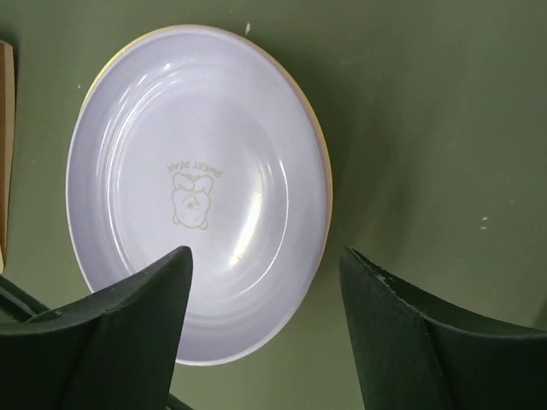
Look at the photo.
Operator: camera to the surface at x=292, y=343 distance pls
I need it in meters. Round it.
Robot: I'd estimate 0.24m.
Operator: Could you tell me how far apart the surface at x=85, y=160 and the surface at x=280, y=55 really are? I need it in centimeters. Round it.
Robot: Approximately 16cm.
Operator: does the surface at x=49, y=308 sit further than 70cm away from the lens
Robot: No.
